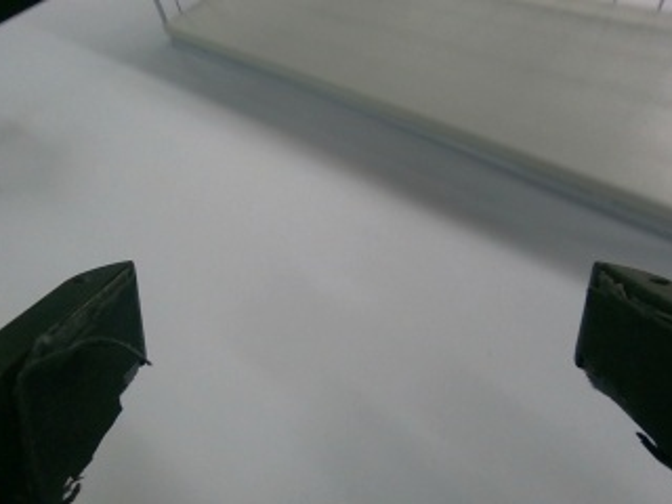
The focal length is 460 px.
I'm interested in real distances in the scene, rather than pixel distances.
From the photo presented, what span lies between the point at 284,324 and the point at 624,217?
0.162m

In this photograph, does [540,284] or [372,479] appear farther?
[540,284]

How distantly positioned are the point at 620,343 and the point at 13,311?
0.260 metres

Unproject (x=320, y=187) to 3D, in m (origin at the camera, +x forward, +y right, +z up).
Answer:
(0.248, -0.009, 0.035)

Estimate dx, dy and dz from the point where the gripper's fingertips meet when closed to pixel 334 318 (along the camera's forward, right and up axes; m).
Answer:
(0.090, -0.005, -0.023)

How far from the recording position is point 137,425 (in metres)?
0.185

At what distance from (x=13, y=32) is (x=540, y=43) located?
1.496ft

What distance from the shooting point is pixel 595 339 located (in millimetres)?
86

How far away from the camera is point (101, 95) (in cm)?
33.2

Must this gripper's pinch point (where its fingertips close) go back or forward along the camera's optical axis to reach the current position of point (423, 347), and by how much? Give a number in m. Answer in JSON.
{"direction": "forward", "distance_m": 0.077}

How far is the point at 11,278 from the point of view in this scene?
9.46 inches

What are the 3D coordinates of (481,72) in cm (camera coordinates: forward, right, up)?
(26.6, 8.4, 10.4)

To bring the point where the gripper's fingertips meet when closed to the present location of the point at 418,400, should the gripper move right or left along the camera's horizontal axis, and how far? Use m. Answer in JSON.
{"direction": "right", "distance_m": 0.027}

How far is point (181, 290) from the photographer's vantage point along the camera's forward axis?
22.1 centimetres

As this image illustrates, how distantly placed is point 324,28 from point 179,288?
0.212m

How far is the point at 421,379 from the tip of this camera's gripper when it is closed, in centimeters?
8.7

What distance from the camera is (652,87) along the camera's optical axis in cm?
24.1

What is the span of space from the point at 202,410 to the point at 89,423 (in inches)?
4.86

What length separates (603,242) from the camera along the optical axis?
0.207 meters

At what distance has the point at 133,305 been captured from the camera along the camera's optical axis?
0.083 meters

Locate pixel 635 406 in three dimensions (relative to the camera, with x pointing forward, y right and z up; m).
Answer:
(0.078, 0.050, -0.026)

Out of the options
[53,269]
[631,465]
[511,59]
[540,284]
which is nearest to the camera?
[631,465]

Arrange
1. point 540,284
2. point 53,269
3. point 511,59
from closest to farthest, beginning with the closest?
point 540,284, point 53,269, point 511,59

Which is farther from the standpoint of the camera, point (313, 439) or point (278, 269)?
point (278, 269)

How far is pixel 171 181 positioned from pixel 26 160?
117mm

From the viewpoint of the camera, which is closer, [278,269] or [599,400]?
[599,400]

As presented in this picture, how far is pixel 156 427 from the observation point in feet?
0.603
